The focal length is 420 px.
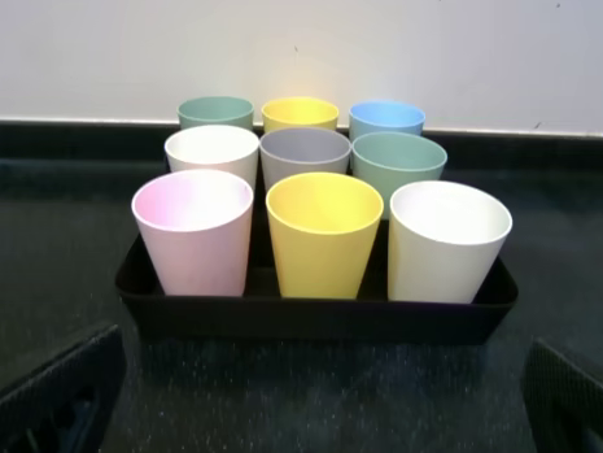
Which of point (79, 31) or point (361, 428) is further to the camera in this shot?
point (79, 31)

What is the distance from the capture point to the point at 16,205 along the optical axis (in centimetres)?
42.2

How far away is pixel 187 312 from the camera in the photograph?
0.267 meters

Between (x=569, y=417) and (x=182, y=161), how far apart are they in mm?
294

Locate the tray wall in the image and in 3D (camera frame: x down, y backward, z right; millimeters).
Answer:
(311, 312), at (54, -267, 7)

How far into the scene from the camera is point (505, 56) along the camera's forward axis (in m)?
0.475

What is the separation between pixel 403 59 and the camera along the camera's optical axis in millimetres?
472

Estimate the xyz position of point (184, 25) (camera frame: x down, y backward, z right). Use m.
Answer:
(-0.215, -0.448, -0.125)

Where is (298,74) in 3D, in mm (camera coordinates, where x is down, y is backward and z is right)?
(-172, -476, -3)

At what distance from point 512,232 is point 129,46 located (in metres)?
0.445

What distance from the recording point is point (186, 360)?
26.9 cm

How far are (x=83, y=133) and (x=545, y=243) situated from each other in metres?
0.510

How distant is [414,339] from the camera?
284mm

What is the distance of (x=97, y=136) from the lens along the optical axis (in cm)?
49.5

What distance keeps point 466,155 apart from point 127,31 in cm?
41.5

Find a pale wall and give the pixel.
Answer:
(480, 57)

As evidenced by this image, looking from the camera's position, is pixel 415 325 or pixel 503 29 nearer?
pixel 415 325

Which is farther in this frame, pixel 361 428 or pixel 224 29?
pixel 224 29

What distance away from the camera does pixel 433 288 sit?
263mm
